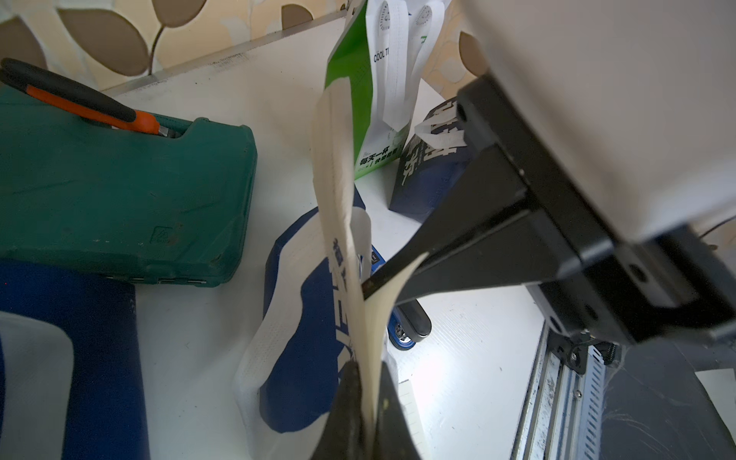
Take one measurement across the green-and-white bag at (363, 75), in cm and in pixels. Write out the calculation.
Physical size: about 11.9 cm
Opposite edges: (327, 64), (416, 93)
Apparent size = sqrt((416 - 327)^2 + (93 - 64)^2) = 94 px
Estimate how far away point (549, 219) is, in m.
0.08
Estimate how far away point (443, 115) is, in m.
0.36
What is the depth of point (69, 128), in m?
0.26
